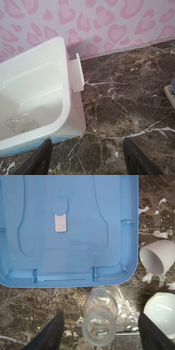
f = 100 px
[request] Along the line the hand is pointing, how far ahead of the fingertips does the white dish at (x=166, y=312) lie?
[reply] roughly 4.2cm
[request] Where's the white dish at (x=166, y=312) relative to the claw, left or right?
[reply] right
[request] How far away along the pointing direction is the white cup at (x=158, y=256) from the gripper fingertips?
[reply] roughly 5.0cm
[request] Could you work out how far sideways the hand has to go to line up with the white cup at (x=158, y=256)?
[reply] right by 7.5cm
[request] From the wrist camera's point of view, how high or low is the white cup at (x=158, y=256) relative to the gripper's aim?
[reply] up by 3.8cm
